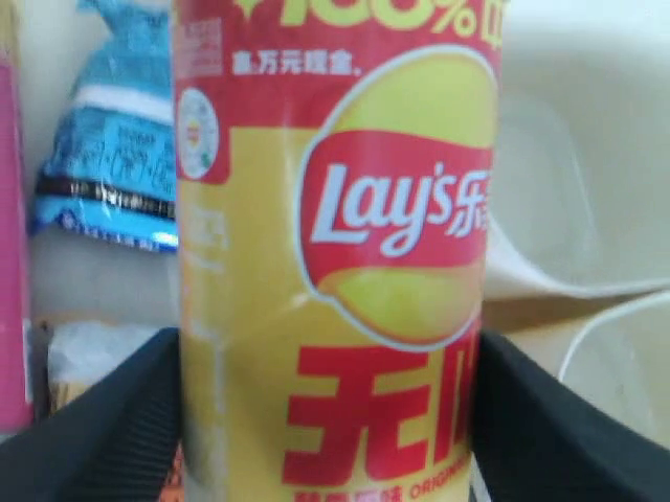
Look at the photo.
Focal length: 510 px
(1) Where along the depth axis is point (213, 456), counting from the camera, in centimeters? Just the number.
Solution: 8.8
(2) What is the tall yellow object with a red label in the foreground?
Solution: A canister of Lay's potato chips.
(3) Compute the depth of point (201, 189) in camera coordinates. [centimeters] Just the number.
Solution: 8.3
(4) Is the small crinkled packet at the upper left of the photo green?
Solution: No, it is blue.
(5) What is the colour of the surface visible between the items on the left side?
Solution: It is whitish or light grey.
